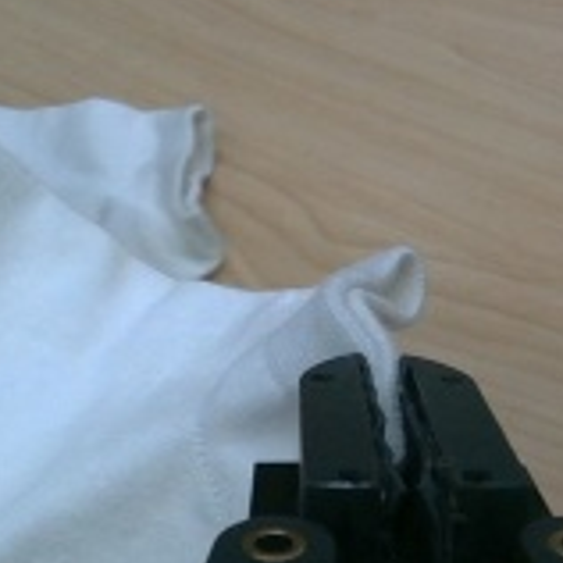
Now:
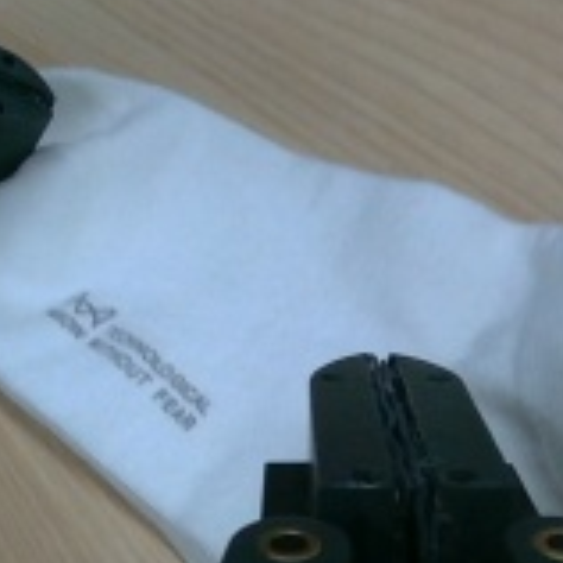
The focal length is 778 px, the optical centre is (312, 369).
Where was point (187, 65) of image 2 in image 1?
out of view
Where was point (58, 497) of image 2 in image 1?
out of view
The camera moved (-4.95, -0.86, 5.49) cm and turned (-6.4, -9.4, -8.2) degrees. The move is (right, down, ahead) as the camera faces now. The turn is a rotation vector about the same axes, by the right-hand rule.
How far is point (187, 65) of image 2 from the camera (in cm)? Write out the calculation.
In image 1: out of view, so can't triangulate
Estimated depth: about 21.0 cm
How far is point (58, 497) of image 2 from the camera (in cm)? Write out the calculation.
In image 1: out of view, so can't triangulate
Estimated depth: about 14.4 cm
